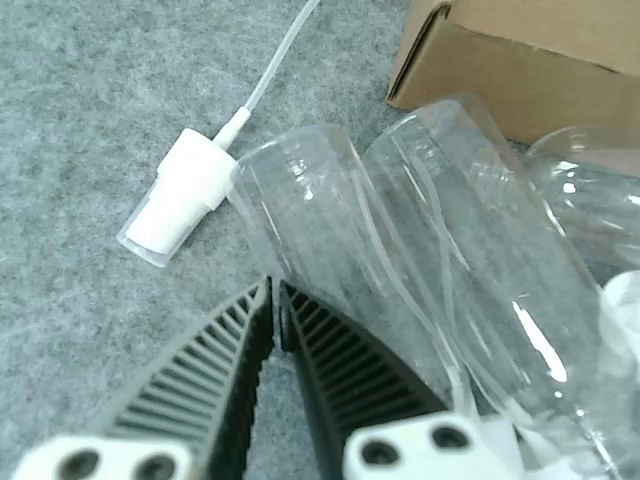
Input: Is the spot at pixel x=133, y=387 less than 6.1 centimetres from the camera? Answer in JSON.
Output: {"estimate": false}
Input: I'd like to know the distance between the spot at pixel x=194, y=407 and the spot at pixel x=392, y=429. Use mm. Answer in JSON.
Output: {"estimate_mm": 37}
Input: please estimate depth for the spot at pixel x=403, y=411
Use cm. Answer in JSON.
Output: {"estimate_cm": 8.5}
